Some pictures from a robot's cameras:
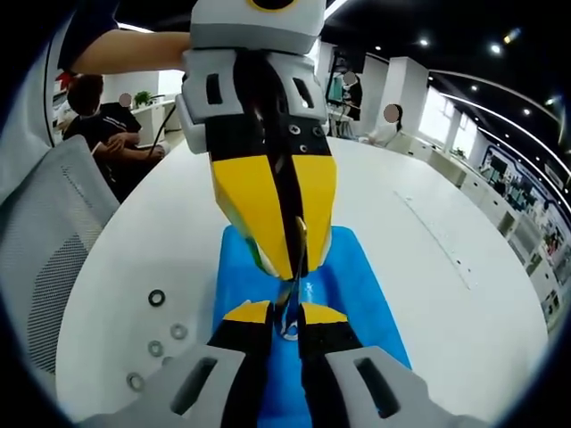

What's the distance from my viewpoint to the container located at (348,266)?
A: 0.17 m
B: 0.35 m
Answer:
A: 0.17 m
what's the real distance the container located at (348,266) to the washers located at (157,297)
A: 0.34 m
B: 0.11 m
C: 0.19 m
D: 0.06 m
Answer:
C: 0.19 m
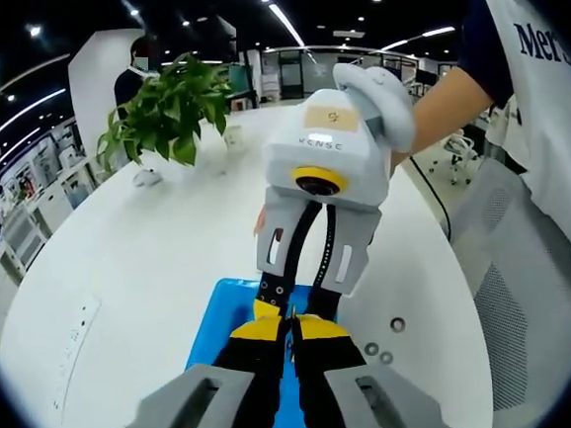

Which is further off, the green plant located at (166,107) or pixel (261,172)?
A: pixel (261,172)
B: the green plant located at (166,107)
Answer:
A: pixel (261,172)
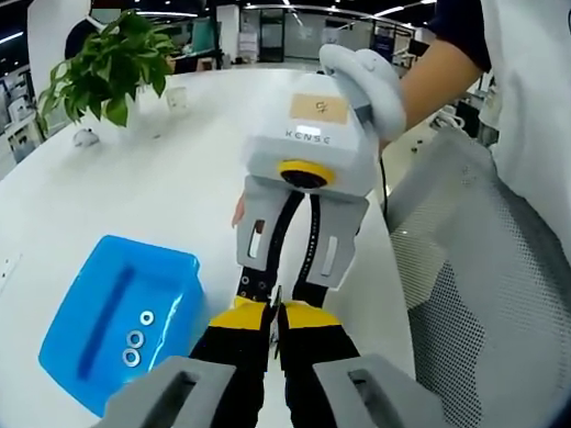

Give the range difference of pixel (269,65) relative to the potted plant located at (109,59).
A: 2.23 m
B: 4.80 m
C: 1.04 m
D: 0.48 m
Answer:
B: 4.80 m
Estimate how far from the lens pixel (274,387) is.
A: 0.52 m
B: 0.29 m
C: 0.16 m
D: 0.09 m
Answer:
C: 0.16 m
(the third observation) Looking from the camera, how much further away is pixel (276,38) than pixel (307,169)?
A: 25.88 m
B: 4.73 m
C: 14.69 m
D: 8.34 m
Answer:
B: 4.73 m
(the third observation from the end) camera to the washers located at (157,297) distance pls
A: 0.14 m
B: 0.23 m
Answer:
A: 0.14 m
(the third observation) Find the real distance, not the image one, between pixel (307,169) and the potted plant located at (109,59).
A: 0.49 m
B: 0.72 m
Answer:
A: 0.49 m
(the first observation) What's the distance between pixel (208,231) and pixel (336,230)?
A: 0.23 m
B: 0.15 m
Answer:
B: 0.15 m
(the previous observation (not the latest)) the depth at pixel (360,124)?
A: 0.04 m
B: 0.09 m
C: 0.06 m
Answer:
B: 0.09 m
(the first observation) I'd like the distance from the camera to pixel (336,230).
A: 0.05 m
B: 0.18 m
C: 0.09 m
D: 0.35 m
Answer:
B: 0.18 m
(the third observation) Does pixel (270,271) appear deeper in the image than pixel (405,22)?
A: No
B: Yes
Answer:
A: No
